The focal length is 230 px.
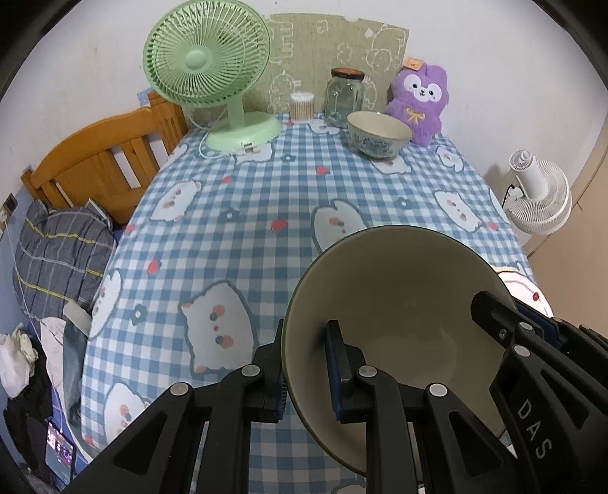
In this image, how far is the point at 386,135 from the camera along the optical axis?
1.292ft

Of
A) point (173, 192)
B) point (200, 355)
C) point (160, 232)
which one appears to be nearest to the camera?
point (200, 355)

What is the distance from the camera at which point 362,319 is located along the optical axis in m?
0.14

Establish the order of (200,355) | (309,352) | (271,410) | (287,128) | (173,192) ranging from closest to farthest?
(271,410)
(309,352)
(200,355)
(173,192)
(287,128)

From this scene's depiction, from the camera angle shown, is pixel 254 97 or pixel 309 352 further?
pixel 254 97

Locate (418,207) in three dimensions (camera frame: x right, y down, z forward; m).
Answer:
(0.177, -0.091, 0.331)

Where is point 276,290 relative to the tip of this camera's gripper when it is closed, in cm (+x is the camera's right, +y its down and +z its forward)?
(-3.4, -0.7, 12.4)

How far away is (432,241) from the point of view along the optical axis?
0.391 feet

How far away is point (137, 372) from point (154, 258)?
154mm

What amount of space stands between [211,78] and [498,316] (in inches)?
16.80

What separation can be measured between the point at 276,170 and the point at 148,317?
0.977ft

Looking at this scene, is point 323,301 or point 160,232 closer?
point 323,301

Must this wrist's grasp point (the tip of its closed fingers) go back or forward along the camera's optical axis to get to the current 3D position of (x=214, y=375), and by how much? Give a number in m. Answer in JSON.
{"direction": "forward", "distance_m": 0.072}

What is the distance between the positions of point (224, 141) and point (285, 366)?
46.3 centimetres

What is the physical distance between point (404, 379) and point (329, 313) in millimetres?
71

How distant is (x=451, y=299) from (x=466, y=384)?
0.183 feet

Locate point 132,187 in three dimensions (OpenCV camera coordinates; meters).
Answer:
(-0.620, -0.279, 0.628)

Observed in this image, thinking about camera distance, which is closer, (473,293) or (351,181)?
(473,293)

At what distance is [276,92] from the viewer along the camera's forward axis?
1.488 feet

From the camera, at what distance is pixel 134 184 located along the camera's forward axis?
2.039 ft

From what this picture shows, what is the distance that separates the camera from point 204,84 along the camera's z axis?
0.26 m

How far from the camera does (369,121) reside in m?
0.39

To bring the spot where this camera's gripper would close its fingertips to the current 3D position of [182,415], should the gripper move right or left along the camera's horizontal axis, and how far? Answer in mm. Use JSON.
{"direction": "left", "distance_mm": 37}

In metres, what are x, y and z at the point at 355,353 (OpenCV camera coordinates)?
(0.021, 0.037, 0.092)

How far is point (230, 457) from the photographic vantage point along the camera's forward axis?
4.1 cm

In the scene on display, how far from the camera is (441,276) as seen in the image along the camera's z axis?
125mm

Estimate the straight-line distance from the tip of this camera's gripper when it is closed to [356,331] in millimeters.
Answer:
32
